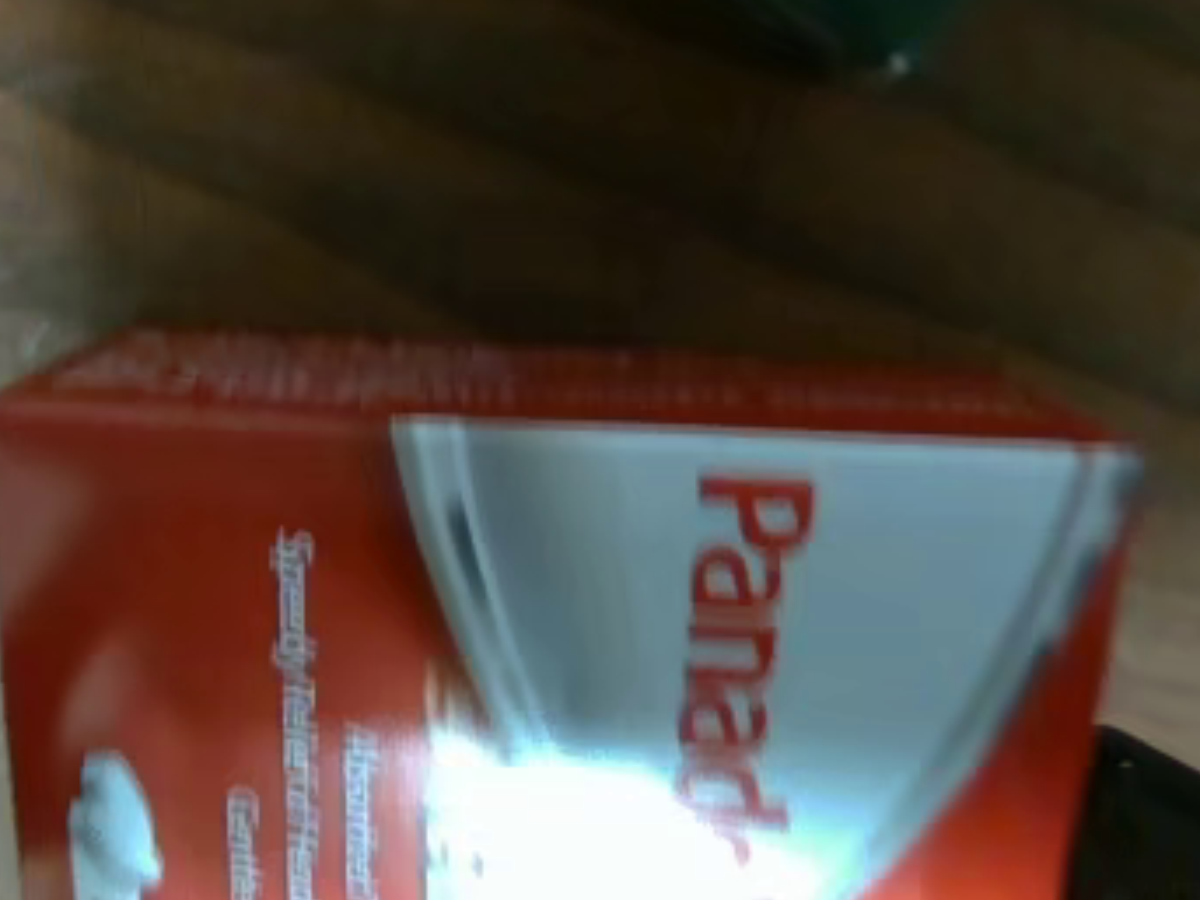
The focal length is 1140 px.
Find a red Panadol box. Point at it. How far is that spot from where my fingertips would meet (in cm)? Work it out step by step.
Where the fingertips would meet: at (469, 794), depth ~ 9.5 cm
Red Panadol box: at (554, 663), depth ~ 8.7 cm
Ahead = object depth - fingertip depth = 8.7 - 9.5 = -0.8 cm
Right of the fingertips ~ 0.7 cm
Down from the fingertips ~ -1.3 cm
Total distance = sqrt(ahead**2 + right**2 + down**2) = sqrt((-0.8)**2 + 0.7**2 + (-1.3)**2) = 1.7 cm
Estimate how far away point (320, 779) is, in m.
0.091
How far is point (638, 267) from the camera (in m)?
0.109
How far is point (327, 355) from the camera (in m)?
0.106
